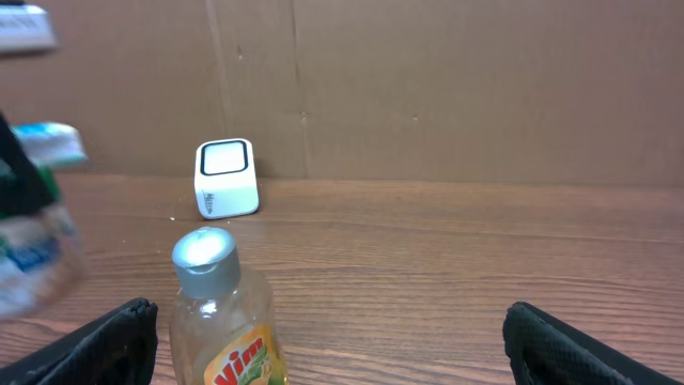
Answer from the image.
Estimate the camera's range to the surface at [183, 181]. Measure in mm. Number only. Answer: 668
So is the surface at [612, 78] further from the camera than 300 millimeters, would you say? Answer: Yes
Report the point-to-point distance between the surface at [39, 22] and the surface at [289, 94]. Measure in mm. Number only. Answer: 396
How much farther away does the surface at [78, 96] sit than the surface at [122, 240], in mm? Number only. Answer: 187
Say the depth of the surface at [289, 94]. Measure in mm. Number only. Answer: 597
